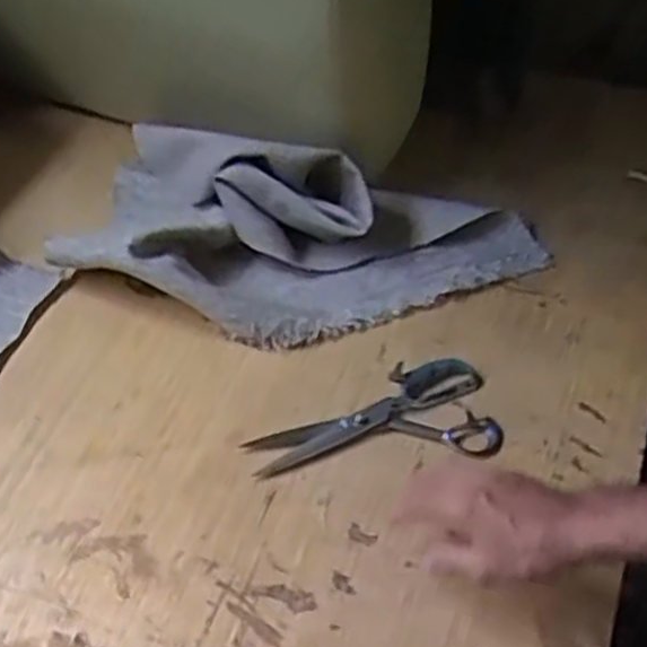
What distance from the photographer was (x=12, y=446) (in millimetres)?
793

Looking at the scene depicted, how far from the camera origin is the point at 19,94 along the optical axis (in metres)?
1.145

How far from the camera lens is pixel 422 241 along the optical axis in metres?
0.991

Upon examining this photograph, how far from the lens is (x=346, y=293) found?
3.077 ft

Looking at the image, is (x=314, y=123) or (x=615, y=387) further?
(x=314, y=123)

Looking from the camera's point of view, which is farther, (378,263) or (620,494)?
(378,263)

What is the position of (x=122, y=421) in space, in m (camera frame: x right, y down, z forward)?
(-0.197, 0.096, 0.816)

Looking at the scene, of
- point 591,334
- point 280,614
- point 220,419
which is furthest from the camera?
point 591,334

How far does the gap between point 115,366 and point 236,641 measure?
0.321 m

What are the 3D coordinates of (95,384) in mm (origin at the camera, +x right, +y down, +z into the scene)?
(-231, 61, 846)

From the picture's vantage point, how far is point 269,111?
102.9 cm

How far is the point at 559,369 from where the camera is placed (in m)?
0.912

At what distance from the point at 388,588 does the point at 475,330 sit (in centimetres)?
31.6

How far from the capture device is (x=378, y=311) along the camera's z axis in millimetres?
927

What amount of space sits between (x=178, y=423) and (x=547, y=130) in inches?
25.12

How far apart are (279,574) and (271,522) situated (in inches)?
2.02

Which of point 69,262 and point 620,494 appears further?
point 69,262

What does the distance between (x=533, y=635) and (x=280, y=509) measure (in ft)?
0.771

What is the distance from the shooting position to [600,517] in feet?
1.965

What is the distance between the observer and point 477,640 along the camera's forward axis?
2.278 ft

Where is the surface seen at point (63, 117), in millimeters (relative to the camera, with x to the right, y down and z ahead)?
(-340, -265, 1130)

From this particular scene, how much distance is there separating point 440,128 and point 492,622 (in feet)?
2.189

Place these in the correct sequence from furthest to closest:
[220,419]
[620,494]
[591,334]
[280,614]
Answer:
1. [591,334]
2. [220,419]
3. [280,614]
4. [620,494]
